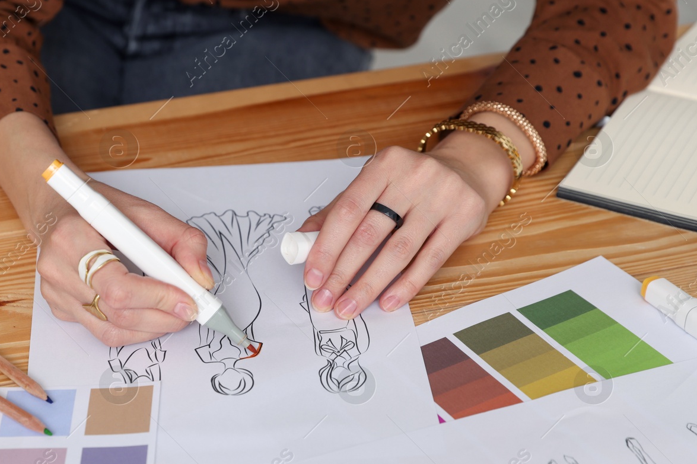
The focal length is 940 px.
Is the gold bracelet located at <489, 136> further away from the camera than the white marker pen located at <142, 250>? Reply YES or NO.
YES
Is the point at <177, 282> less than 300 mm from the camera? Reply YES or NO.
NO
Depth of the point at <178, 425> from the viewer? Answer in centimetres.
Approx. 44.3 cm
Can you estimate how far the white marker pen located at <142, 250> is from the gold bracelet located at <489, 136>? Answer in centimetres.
Approx. 23.6 cm
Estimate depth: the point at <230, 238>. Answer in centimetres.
Approx. 54.2 cm
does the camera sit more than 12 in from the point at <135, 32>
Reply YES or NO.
YES
